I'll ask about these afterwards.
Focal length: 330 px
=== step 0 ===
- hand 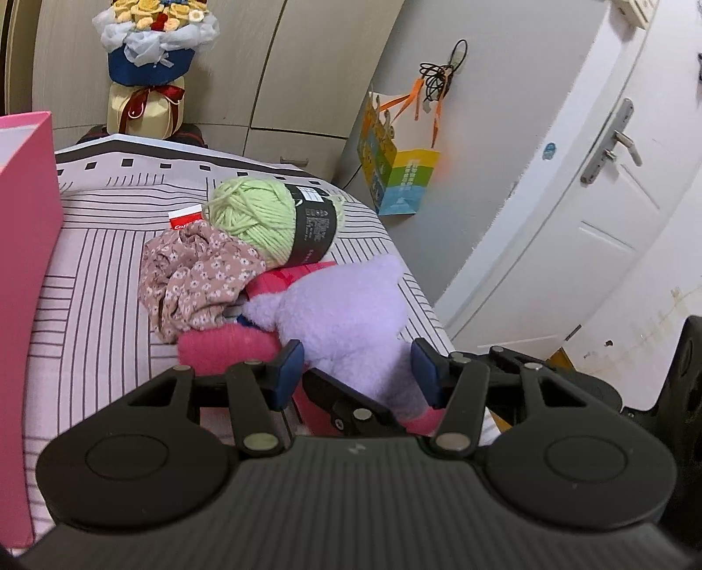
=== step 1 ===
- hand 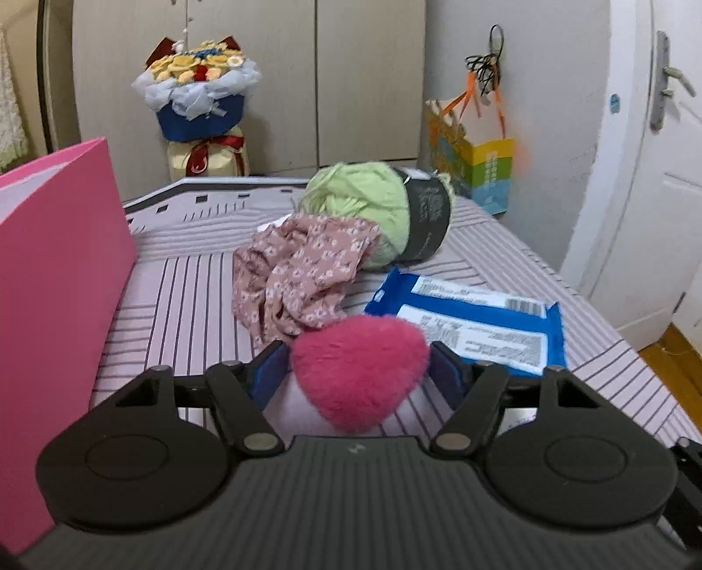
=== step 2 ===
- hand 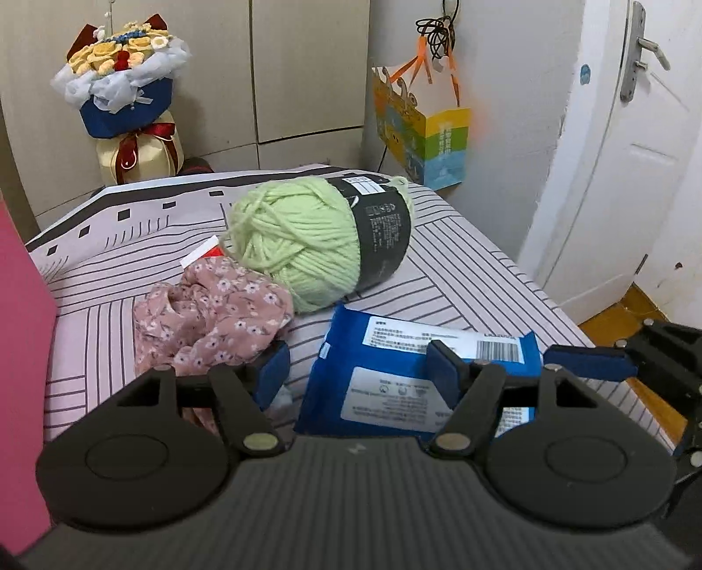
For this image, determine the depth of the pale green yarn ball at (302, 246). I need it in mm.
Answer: Roughly 163 mm.
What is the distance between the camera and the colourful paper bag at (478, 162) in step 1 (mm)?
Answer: The depth is 607 mm.
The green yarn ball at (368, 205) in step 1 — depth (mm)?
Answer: Maybe 213 mm.
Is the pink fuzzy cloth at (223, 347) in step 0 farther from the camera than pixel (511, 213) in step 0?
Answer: no
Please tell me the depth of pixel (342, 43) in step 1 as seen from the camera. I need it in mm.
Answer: Somewhere near 781 mm.
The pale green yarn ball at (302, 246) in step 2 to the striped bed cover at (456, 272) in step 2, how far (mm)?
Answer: Around 143 mm.
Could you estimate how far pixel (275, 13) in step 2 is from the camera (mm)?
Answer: Maybe 640 mm.
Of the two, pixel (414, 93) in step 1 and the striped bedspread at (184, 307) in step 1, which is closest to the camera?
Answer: The nearer one is the striped bedspread at (184, 307) in step 1.
